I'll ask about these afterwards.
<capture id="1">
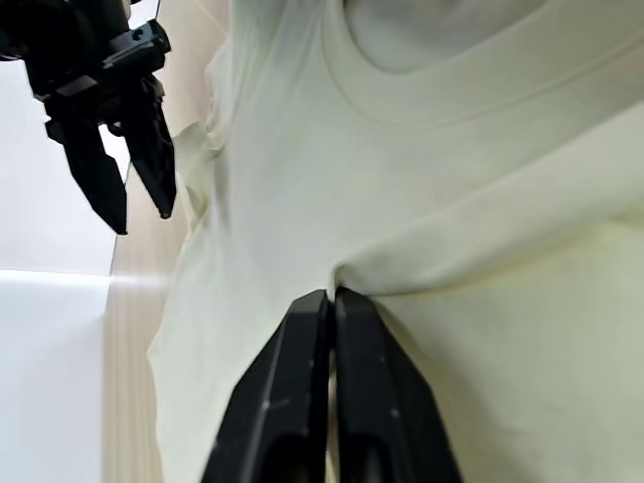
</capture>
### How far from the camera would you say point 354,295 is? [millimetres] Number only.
86

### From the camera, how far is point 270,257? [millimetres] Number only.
167

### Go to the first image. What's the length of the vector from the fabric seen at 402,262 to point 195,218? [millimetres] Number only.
220

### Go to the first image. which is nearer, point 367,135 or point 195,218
point 367,135

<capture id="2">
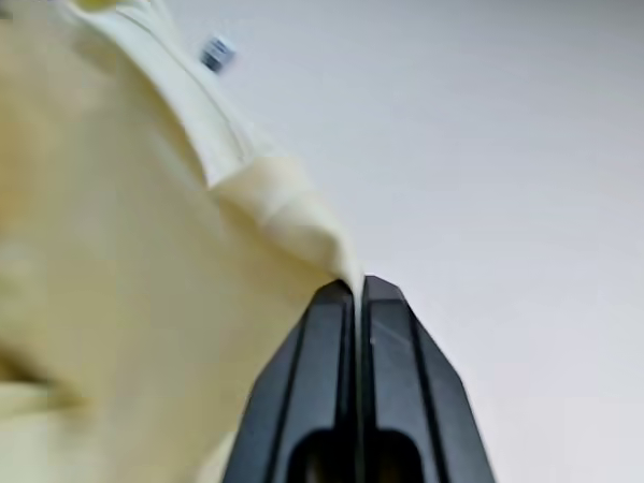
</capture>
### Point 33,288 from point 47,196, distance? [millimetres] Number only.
41

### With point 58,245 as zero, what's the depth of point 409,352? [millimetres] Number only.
-85

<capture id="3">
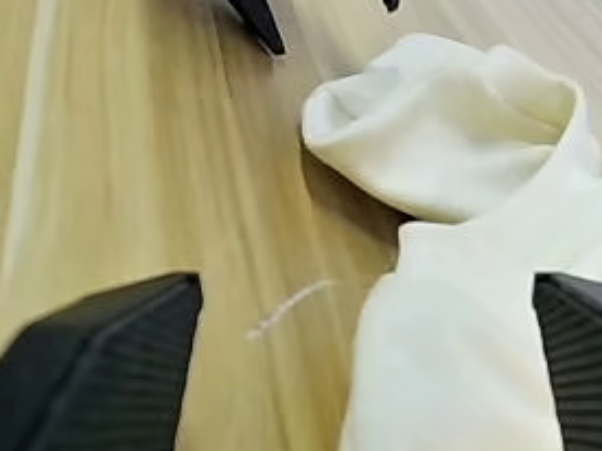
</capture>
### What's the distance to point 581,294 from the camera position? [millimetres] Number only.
86

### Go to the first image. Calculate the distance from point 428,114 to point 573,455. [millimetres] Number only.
99

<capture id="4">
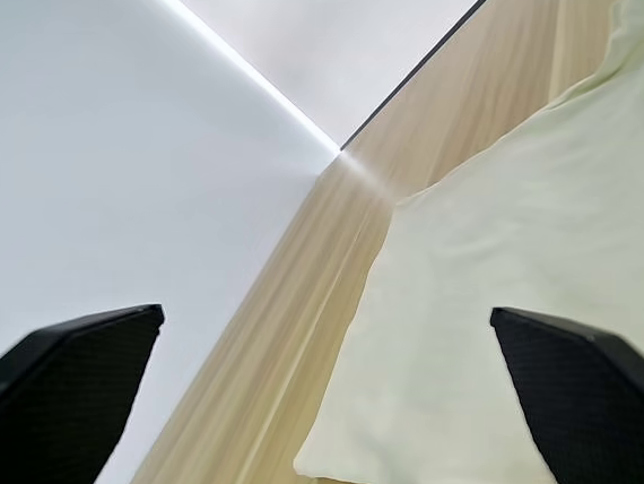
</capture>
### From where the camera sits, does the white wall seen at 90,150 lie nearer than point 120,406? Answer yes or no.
no

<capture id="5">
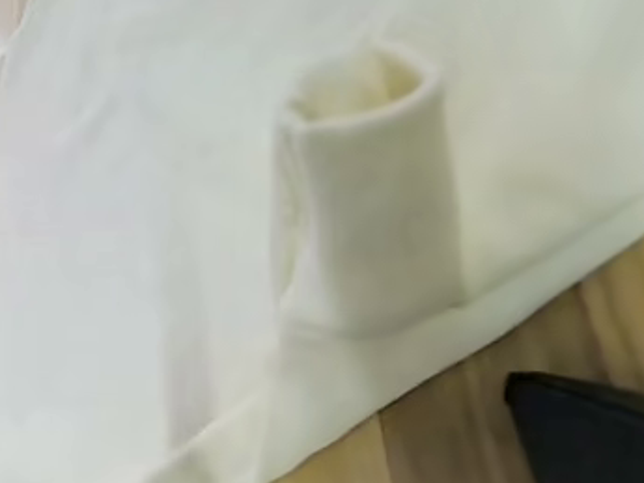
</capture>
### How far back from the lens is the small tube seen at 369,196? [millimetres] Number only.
89

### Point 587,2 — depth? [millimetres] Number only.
110

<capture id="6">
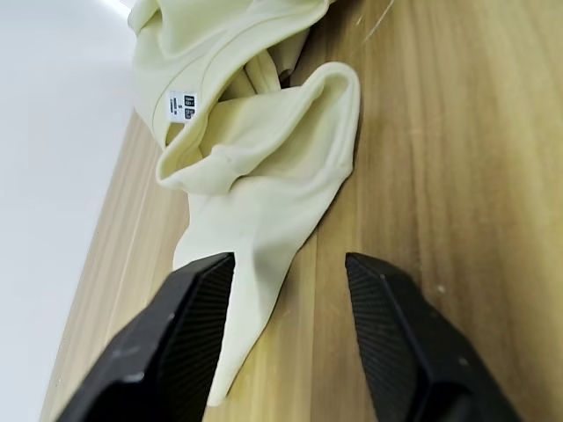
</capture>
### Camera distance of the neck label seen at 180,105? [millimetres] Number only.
148

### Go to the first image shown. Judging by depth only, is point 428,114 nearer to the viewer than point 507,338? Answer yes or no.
no

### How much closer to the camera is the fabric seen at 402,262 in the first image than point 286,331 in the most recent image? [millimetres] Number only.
37

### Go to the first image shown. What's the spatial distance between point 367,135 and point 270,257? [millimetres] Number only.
82

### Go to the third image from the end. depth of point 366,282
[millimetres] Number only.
338

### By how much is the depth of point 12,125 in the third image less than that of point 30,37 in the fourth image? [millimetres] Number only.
488

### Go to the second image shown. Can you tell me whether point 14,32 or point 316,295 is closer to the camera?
point 316,295

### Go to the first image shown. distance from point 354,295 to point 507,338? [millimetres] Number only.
40

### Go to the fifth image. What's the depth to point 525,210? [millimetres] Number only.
104

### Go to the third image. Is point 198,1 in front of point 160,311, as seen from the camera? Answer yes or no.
no

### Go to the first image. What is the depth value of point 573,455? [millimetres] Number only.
68

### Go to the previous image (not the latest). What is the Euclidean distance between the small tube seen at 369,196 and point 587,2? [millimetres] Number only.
53

